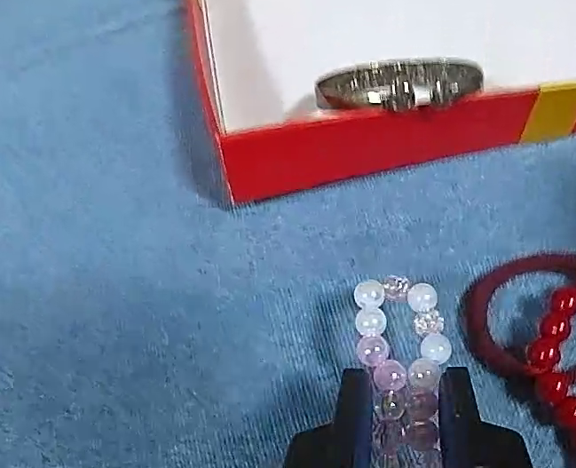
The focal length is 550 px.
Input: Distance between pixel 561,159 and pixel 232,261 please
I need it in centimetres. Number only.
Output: 13.0
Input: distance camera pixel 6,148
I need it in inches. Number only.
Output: 9.2
